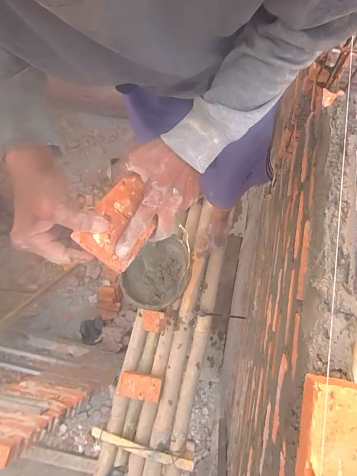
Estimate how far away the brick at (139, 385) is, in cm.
107.2
